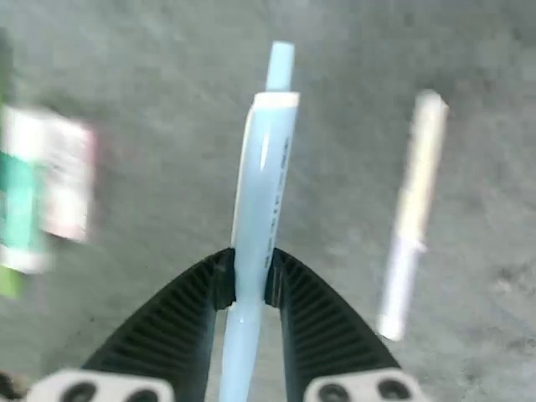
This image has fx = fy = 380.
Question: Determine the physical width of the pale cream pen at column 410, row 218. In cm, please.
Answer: around 1.8 centimetres

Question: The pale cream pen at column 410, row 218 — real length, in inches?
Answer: around 5.9 inches

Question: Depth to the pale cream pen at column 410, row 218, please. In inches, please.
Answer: around 8.2 inches

